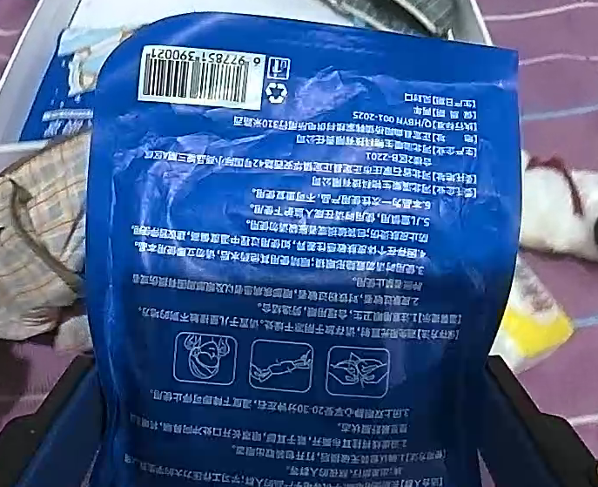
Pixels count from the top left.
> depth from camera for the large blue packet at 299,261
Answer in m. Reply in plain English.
The large blue packet at 299,261 appears at a camera distance of 0.106m.
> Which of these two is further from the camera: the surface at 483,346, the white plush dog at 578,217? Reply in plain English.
Between the surface at 483,346 and the white plush dog at 578,217, the greater distance from the camera belongs to the white plush dog at 578,217.
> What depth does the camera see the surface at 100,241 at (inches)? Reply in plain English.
Looking through the camera, the surface at 100,241 is about 4.3in away.
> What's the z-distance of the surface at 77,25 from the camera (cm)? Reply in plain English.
The distance from the camera to the surface at 77,25 is 32.0cm.
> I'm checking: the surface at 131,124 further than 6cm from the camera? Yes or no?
yes
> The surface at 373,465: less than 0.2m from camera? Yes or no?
yes
